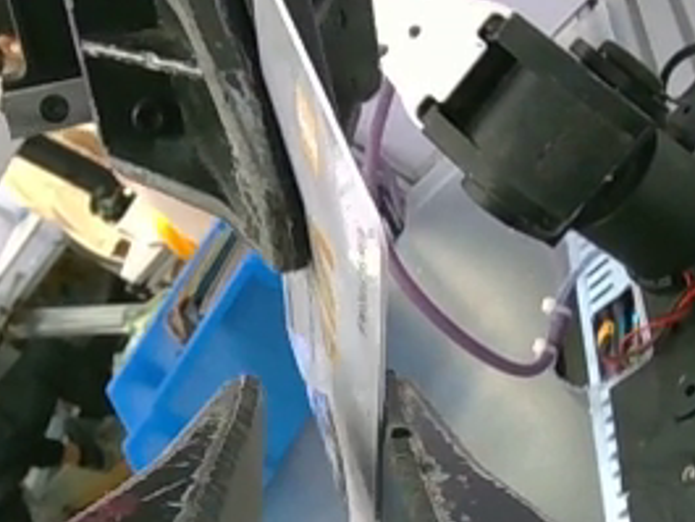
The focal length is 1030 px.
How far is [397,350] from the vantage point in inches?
28.64

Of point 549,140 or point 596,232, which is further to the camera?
point 596,232

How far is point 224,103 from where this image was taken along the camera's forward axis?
15.0 cm

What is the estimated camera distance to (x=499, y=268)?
666 mm

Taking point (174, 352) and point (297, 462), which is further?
point (174, 352)

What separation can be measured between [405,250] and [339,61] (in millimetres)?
597

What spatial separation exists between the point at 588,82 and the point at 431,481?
0.353 meters

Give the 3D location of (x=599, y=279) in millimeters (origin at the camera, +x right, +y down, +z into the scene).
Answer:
(137, 10, 562)

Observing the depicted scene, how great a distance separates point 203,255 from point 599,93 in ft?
1.550

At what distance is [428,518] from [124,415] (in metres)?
0.737

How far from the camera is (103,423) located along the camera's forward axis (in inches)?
124.13

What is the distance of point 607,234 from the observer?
476 mm

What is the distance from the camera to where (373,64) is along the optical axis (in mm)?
218

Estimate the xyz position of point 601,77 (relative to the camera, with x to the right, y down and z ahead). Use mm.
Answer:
(109, -78, 438)

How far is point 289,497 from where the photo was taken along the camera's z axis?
75.0 centimetres

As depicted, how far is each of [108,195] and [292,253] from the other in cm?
130.3

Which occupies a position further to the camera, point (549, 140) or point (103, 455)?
point (103, 455)

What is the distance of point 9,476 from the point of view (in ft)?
9.225

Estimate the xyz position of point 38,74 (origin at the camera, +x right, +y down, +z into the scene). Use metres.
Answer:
(-0.063, -0.038, 0.209)

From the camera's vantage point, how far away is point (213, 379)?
2.437 ft

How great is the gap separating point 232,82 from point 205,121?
0.101 feet

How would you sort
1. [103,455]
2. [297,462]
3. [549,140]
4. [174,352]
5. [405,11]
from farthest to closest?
1. [103,455]
2. [174,352]
3. [297,462]
4. [405,11]
5. [549,140]

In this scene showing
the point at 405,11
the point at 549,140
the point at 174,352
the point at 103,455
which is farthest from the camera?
the point at 103,455
